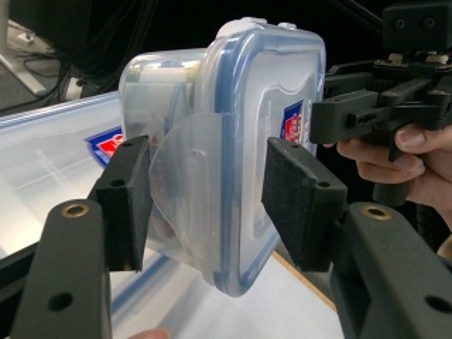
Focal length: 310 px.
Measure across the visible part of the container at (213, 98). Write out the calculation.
Real span ≈ 10.3 cm
Opposite edges: (197, 268), (229, 23)
Span in pixels = √((229 - 197)² + (268 - 23)²) = 247 px
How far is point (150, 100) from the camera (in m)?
0.123
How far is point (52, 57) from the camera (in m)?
1.813
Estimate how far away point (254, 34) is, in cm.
10.6
